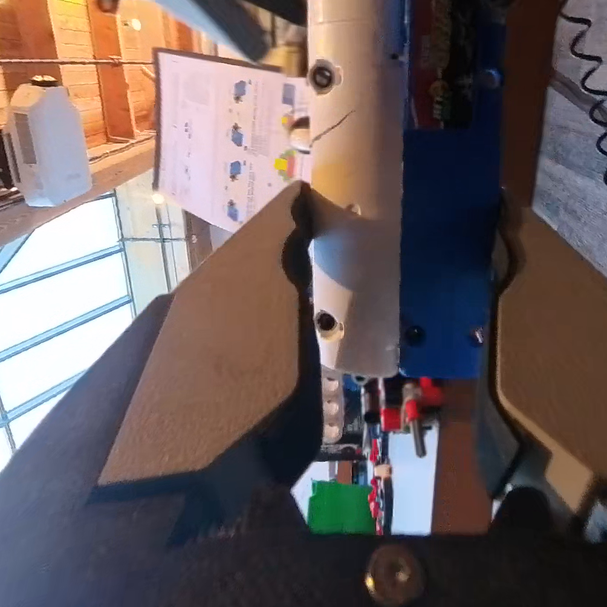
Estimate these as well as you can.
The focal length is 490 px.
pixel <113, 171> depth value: 483.5cm
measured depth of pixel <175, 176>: 100.2cm
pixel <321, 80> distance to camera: 11.1cm
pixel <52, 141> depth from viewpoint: 338.9cm
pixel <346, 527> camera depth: 76.8cm
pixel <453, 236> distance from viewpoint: 11.6cm
